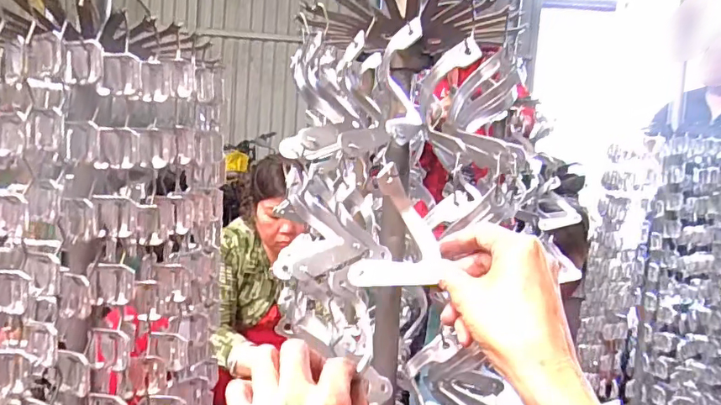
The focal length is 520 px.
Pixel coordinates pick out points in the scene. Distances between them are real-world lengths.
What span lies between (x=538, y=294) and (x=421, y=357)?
152mm

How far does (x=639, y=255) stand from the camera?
954 millimetres

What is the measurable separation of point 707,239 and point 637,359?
0.248 meters

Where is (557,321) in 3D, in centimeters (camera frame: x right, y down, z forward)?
(11.0, 6.6, 28.8)

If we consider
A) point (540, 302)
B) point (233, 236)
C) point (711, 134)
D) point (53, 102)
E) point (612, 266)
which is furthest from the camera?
point (233, 236)

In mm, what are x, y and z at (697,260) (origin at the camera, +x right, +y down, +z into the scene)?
(585, 102, 901)

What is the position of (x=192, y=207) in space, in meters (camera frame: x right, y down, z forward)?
(-0.140, 0.004, 0.433)

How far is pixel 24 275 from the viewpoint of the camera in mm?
360

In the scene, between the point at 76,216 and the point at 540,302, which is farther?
the point at 76,216

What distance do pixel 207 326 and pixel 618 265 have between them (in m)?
0.815

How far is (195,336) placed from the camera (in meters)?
0.442

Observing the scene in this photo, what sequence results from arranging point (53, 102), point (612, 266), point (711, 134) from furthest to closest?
point (612, 266), point (711, 134), point (53, 102)

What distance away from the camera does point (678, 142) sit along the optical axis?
0.919 meters

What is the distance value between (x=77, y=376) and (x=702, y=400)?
0.996 m

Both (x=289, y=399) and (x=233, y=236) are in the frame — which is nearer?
(x=289, y=399)

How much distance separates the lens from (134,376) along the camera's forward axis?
1.285 ft

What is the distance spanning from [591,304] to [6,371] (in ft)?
3.210

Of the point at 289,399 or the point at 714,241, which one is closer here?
the point at 289,399

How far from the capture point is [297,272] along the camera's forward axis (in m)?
0.445

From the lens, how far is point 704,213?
905 millimetres

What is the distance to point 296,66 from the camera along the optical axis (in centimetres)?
47.2

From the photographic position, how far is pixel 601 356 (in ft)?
3.251

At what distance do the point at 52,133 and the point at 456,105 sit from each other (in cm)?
31.0
